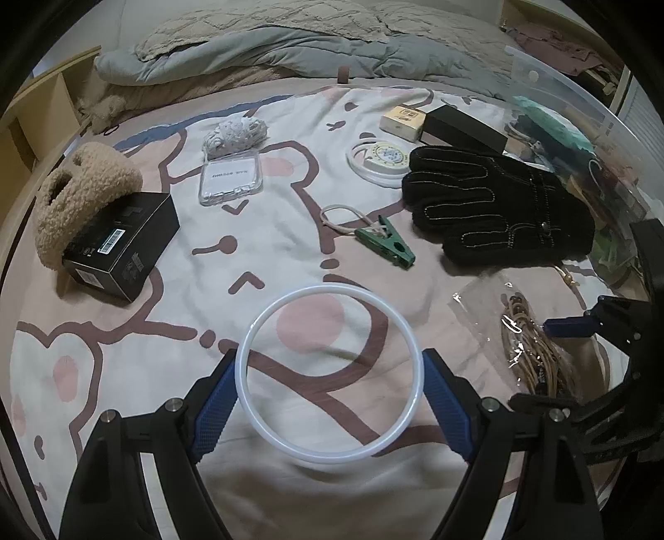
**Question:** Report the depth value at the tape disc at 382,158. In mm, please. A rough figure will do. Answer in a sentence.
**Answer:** The depth is 257 mm.

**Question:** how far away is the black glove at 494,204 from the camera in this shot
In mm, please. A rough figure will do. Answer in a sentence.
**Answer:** I'd say 202 mm.

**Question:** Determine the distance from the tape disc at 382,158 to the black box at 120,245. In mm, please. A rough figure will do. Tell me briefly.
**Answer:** Looks like 273 mm.

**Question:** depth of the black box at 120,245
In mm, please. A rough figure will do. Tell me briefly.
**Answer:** Maybe 153 mm.

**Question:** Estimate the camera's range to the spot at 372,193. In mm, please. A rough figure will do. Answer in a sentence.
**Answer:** It's about 242 mm away.

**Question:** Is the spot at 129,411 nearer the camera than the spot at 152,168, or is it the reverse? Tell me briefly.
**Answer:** The spot at 129,411.

